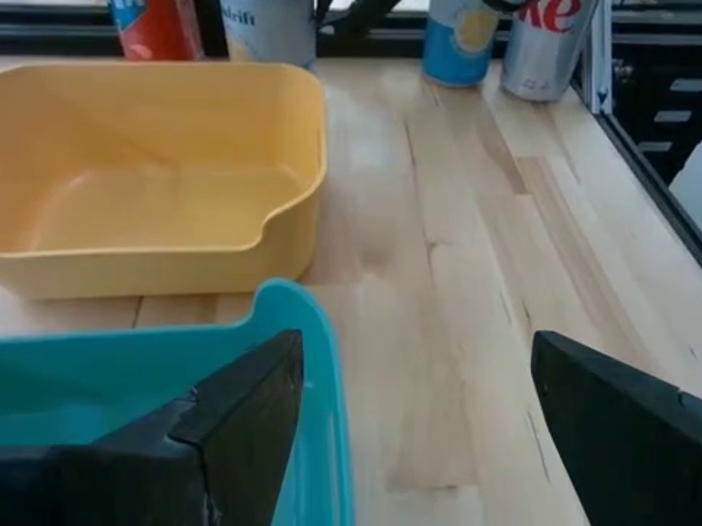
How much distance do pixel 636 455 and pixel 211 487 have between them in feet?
0.20

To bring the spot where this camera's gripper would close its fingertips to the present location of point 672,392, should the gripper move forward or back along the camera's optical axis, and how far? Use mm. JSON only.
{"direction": "back", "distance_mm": 37}

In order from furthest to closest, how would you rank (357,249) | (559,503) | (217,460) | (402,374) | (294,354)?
(357,249)
(402,374)
(559,503)
(294,354)
(217,460)

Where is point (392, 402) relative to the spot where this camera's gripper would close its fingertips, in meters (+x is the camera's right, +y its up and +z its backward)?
(0.006, -0.052, -0.133)

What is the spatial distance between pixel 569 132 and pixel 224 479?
0.43 meters

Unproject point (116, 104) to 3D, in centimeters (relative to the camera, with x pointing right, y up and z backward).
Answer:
(-15.3, 10.4, -31.8)

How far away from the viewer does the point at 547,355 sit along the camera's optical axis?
0.316ft

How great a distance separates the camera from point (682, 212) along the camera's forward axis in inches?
13.58

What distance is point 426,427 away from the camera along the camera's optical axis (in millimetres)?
234

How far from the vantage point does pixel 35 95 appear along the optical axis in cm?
30.9

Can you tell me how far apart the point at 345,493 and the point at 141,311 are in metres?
0.18

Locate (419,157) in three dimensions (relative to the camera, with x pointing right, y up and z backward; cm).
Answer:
(5.6, 8.6, -38.2)

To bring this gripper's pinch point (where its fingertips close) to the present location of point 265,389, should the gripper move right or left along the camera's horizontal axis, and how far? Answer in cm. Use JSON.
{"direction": "left", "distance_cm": 3.0}

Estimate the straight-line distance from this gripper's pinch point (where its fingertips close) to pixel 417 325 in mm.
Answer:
168

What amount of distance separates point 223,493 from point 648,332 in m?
0.28

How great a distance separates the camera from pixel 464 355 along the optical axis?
261 millimetres

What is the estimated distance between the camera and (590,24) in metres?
0.41

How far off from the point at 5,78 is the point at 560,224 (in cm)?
37.0

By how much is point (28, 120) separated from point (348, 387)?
26.5 cm

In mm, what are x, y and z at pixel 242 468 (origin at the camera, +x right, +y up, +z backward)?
(-16, -31, -71)

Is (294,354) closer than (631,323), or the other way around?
(294,354)

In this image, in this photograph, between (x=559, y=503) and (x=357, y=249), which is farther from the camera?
(x=357, y=249)

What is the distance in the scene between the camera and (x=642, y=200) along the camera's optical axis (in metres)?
0.35

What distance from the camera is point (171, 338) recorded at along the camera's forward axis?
210 millimetres

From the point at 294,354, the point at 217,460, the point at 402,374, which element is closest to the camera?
the point at 217,460

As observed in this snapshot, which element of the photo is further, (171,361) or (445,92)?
(445,92)

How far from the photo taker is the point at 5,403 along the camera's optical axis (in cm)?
22.6
